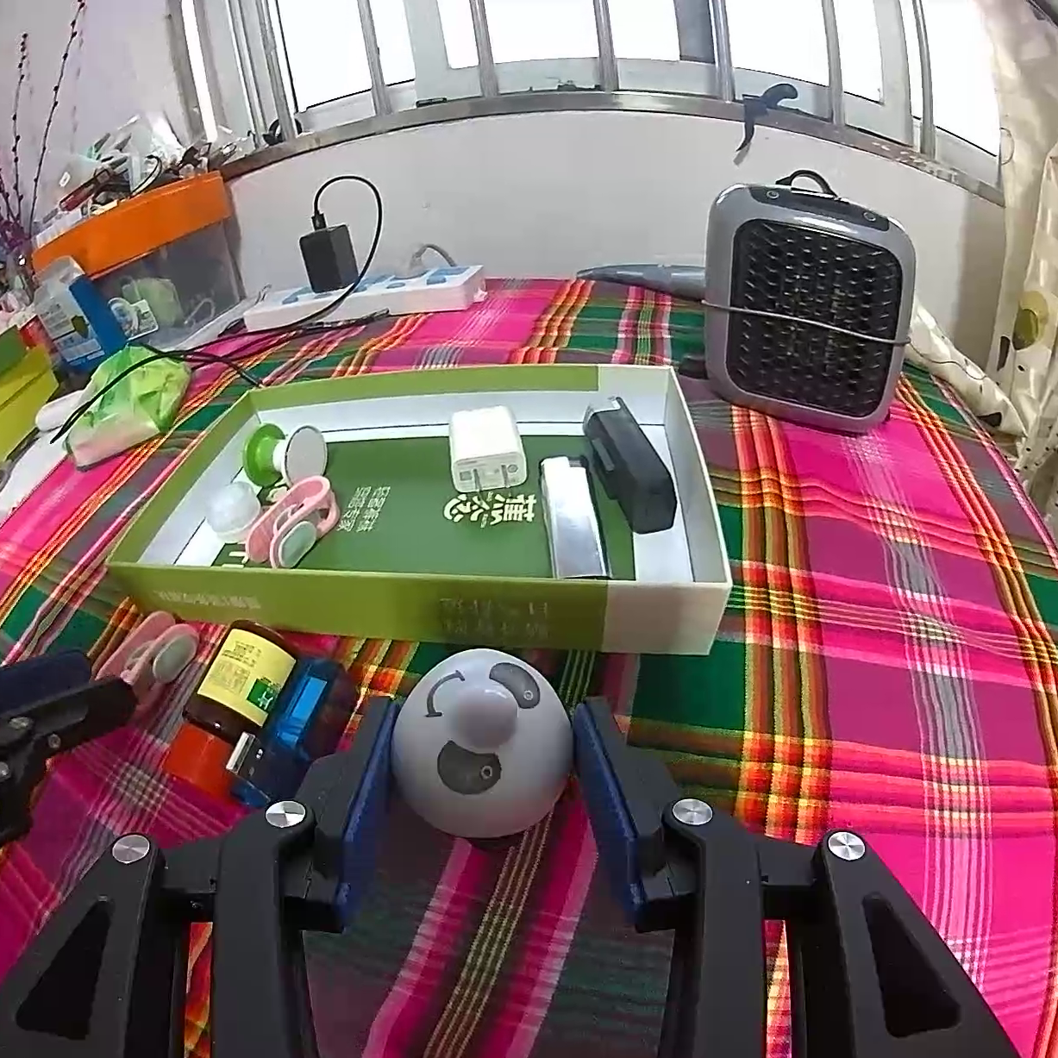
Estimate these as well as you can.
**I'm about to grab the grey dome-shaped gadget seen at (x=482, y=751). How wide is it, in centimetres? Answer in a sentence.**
A gripper closing on the grey dome-shaped gadget seen at (x=482, y=751) needs an opening of about 3.8 cm.

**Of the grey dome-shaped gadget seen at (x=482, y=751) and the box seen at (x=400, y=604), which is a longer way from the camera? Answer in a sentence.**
Comparing how far the grey dome-shaped gadget seen at (x=482, y=751) and the box seen at (x=400, y=604) are from the camera, the farther is the box.

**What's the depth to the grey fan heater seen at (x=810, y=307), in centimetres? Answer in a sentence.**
Relative to the camera, the grey fan heater seen at (x=810, y=307) sits at a depth of 20.3 cm.

